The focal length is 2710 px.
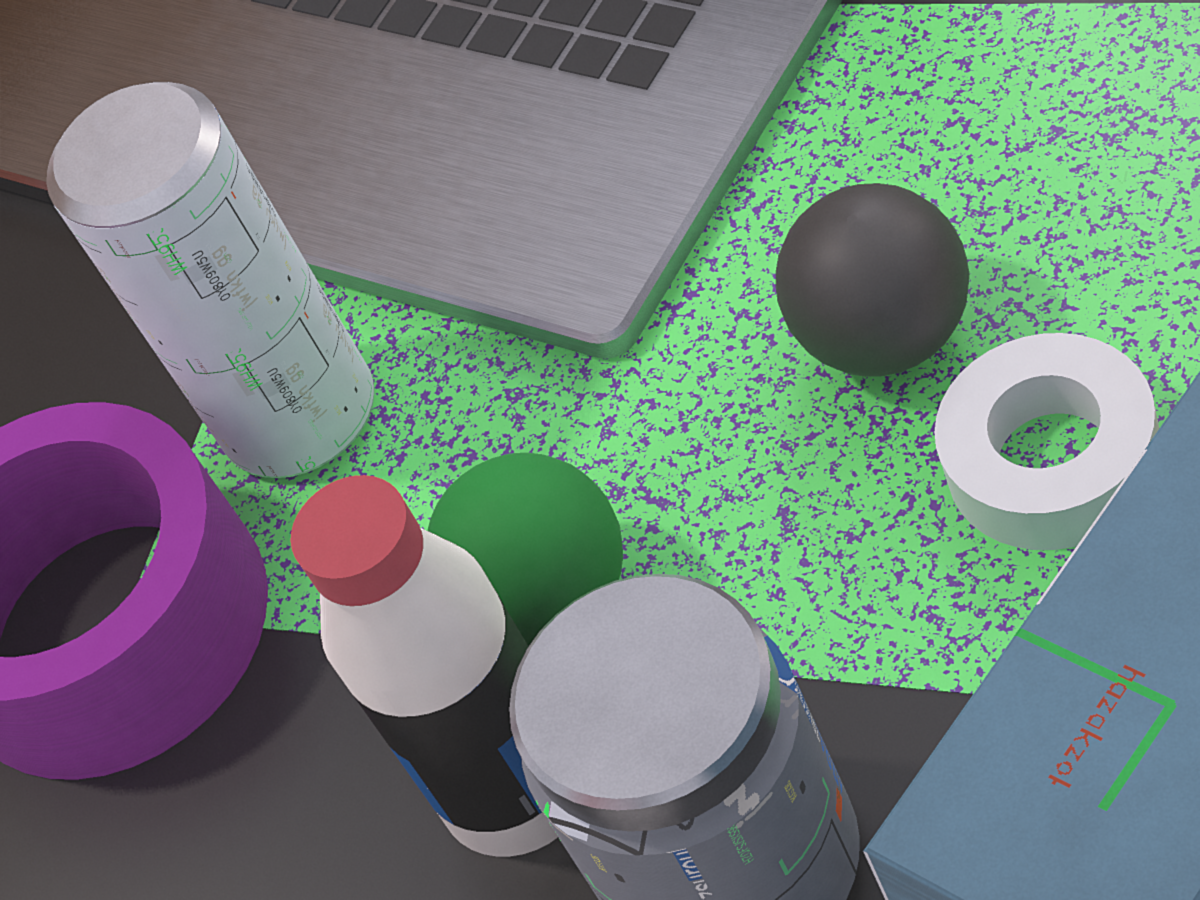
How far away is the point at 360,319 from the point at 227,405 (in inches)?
3.11

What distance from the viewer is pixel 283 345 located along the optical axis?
2.652 feet

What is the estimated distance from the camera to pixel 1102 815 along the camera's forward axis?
1.581 feet

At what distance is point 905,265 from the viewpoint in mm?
770

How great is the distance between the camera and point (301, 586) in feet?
2.720

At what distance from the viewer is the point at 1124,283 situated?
0.806 metres

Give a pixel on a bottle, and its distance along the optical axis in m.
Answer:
(423, 657), 0.677 m

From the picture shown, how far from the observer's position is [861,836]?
28.61 inches

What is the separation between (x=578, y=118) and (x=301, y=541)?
27.2cm

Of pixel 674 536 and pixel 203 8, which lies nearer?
pixel 674 536

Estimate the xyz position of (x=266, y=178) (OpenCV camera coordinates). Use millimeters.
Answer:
(-113, -92, 918)

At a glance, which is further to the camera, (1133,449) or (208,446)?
(208,446)

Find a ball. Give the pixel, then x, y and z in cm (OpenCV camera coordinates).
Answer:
(532, 533), at (-1.9, 2.3, 74.9)

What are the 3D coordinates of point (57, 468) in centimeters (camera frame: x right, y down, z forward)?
(-16.7, 0.6, 83.6)

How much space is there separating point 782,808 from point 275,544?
0.783ft

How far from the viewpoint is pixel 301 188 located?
0.911 meters

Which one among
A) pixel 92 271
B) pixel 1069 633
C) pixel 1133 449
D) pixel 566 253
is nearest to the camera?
pixel 1069 633

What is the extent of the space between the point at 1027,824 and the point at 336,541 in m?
0.230

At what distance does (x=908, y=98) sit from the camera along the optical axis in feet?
2.863
